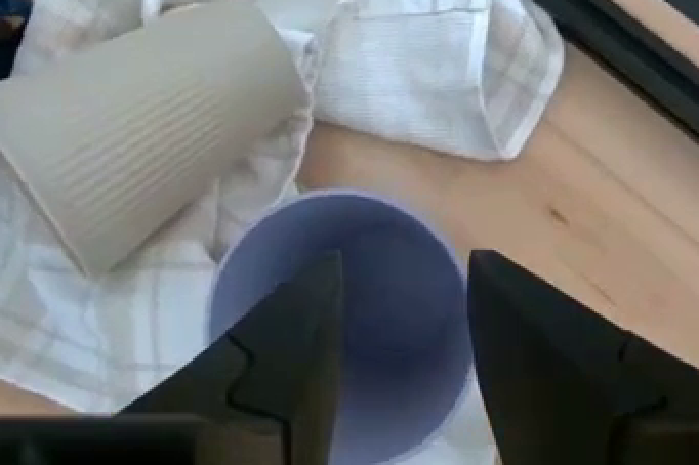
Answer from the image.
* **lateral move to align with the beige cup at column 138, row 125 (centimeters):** left by 8
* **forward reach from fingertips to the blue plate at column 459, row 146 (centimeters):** Not in this picture
